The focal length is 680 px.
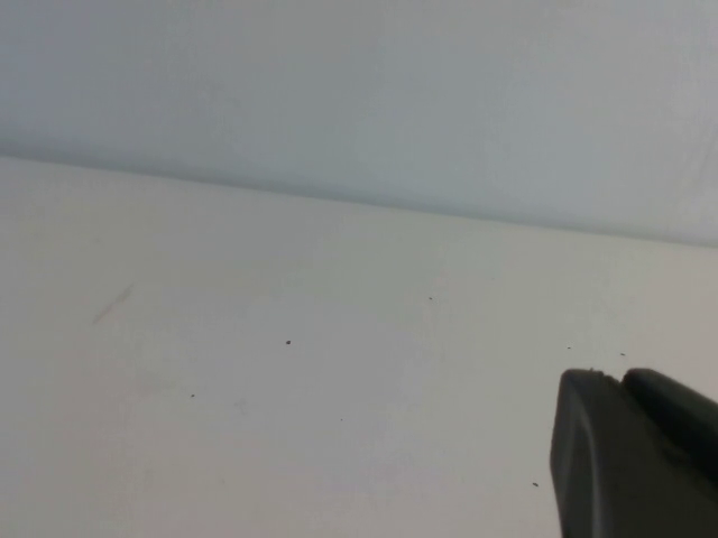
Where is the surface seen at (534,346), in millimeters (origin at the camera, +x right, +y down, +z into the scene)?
(142, 54, 535)

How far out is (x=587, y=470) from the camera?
93 mm

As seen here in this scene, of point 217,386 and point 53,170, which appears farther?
point 53,170

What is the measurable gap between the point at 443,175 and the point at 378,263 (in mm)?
165

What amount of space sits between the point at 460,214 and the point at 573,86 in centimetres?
17.9

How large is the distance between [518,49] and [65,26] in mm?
469

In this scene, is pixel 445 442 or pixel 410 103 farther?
pixel 410 103

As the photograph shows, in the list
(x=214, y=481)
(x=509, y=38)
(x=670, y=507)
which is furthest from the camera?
(x=509, y=38)

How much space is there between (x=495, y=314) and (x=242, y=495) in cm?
28.8

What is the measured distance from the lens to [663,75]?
675 millimetres

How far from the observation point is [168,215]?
719 mm

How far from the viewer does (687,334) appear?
0.568m

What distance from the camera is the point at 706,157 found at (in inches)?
28.00

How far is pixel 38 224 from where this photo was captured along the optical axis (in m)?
0.673

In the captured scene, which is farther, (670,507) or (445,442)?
(445,442)

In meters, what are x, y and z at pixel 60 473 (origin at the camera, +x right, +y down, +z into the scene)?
(-0.162, 0.108, 0.376)

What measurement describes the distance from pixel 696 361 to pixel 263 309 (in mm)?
344

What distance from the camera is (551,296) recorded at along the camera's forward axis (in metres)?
0.613

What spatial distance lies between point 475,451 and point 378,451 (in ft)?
0.196

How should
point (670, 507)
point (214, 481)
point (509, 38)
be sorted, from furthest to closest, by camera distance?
point (509, 38) → point (214, 481) → point (670, 507)

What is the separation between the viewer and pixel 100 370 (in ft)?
1.529

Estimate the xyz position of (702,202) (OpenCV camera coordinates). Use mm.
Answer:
(375, -82, 736)

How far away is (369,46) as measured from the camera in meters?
0.693
